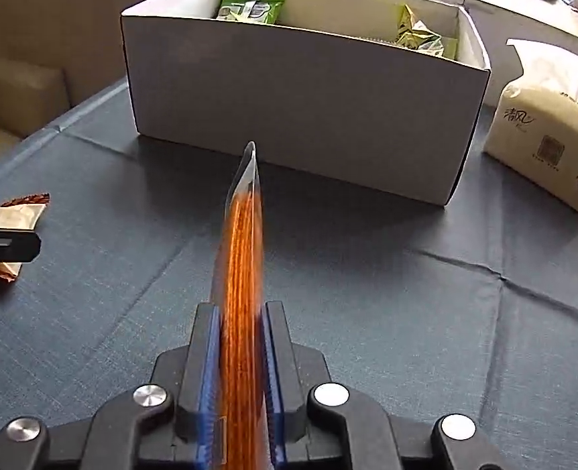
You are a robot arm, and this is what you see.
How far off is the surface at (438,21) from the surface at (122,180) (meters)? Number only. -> 0.365
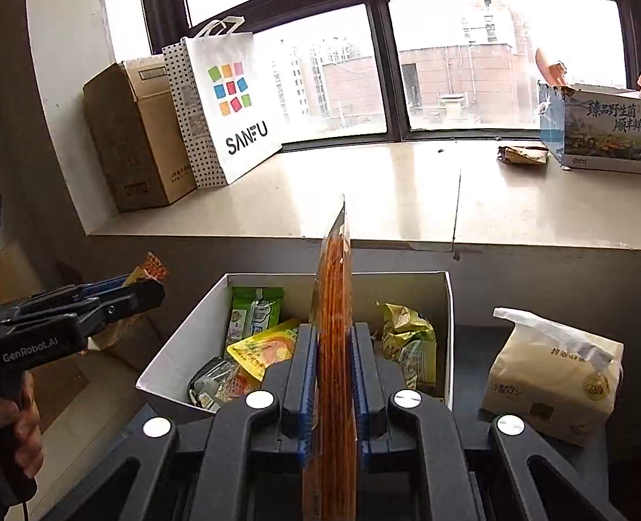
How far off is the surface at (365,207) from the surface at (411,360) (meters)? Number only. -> 0.278
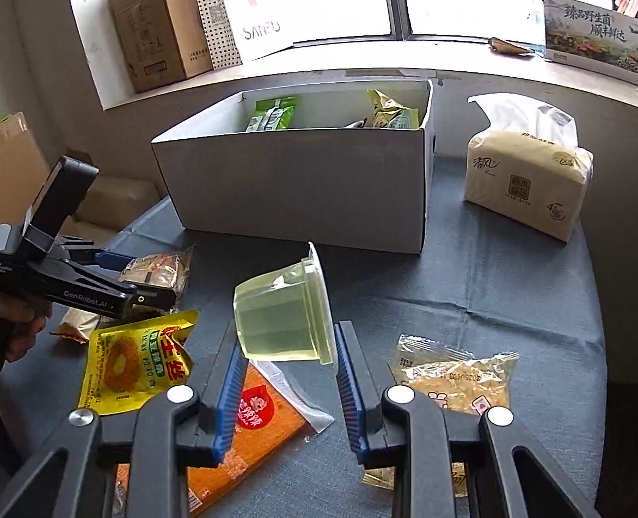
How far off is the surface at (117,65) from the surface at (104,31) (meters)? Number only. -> 0.126
